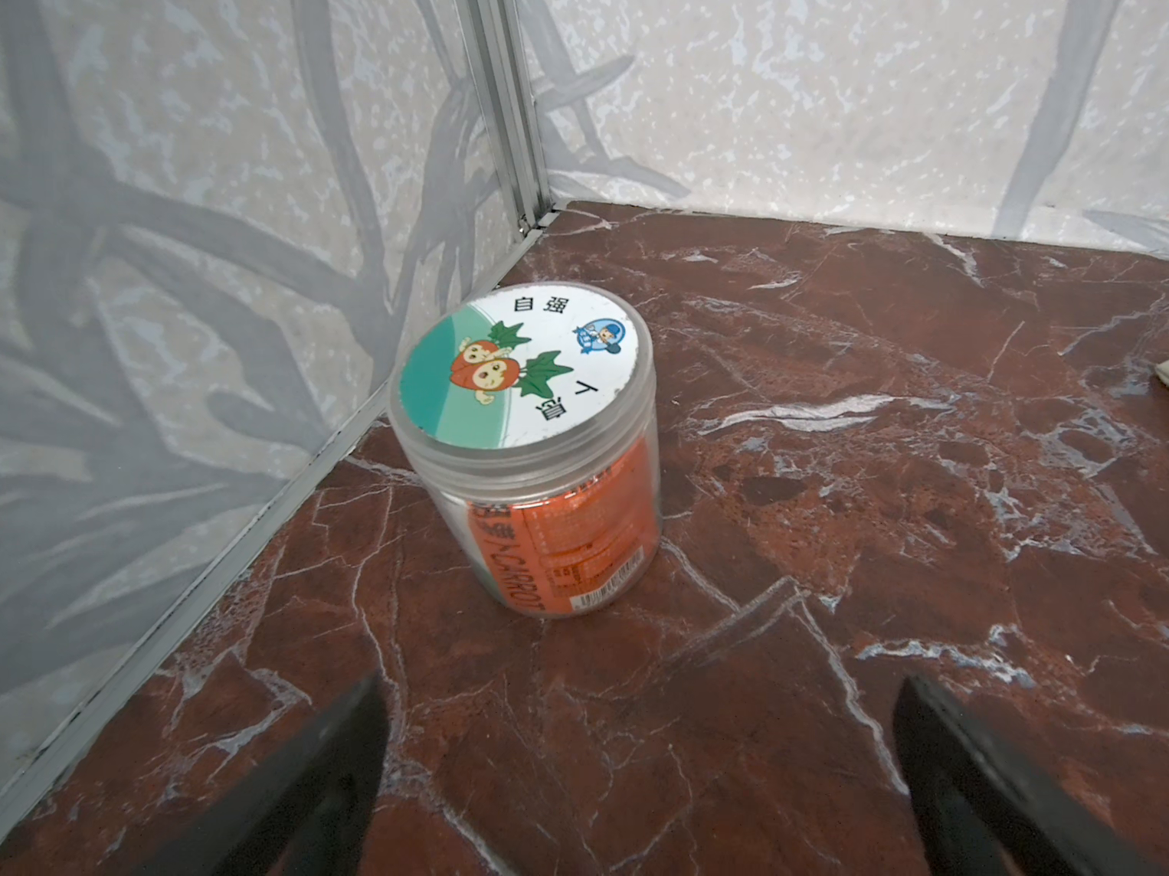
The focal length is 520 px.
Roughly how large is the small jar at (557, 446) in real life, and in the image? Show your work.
Actual size ≈ 11.5 cm
Opposite edges: (473, 301), (636, 581)
Apparent size = √((636 − 473)² + (581 − 301)²) = 324 px
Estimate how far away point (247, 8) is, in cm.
25.4
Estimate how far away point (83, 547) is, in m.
0.230
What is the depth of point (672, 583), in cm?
20.3
